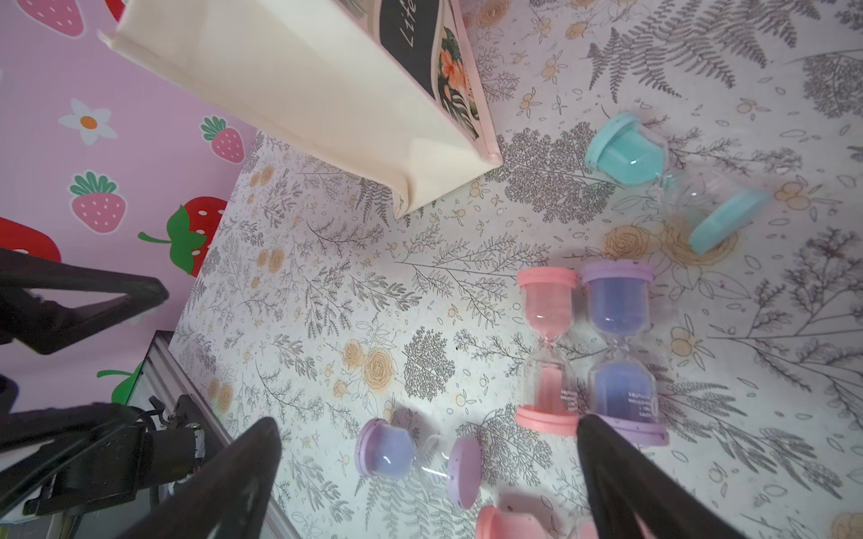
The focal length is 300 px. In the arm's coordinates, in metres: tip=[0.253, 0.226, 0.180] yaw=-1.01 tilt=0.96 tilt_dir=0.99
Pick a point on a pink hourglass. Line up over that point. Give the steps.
Pink hourglass: at (544, 414)
Going straight down, the gripper lands at: (528, 414)
Gap right in the picture ≈ 0.011 m
Gap up in the picture ≈ 0.000 m
Picture right, in the arm's axes = (cos(yaw), sin(yaw)) = (cos(-1.01), sin(-1.01)) = (0.532, -0.847)
Picture up, in the arm's axes = (-sin(yaw), cos(yaw)) = (0.847, 0.532)
Move = gap right · picture right + gap up · picture up = 0.011 · (0.532, -0.847) + 0.000 · (0.847, 0.532) = (0.006, -0.009) m
Target = tip + move = (0.253, 0.226) + (0.006, -0.009) = (0.259, 0.217) m
Length of the move = √(0.006² + (-0.009)²) = 0.011 m
Lined up already (within 0.02 m)? 0.011 < 0.02, so yes
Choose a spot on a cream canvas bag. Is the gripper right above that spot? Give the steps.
Cream canvas bag: at (355, 77)
Going straight down, the gripper lands at: (528, 414)
Gap right in the picture ≈ -0.070 m
Gap up in the picture ≈ 0.208 m
Picture right, in the arm's axes = (cos(yaw), sin(yaw)) = (cos(-1.01), sin(-1.01)) = (0.532, -0.847)
Picture up, in the arm's axes = (-sin(yaw), cos(yaw)) = (0.847, 0.532)
Move = gap right · picture right + gap up · picture up = -0.070 · (0.532, -0.847) + 0.208 · (0.847, 0.532) = (0.139, 0.170) m
Target = tip + move = (0.253, 0.226) + (0.139, 0.170) = (0.392, 0.396) m
Length of the move = √(0.139² + 0.170²) = 0.220 m
Lined up (within 0.02 m)? 0.220 ≥ 0.02, so no
